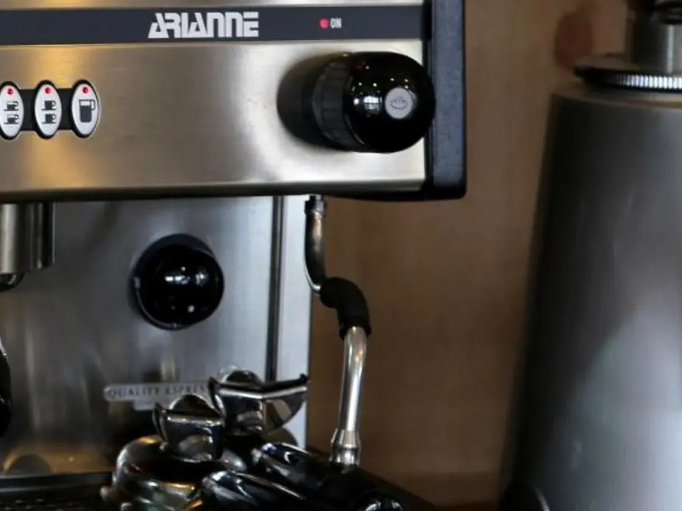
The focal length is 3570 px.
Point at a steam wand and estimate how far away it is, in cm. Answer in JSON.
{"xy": [348, 332], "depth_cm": 197.5}
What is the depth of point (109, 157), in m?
1.878
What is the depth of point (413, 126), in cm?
190.7
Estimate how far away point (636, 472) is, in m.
2.057
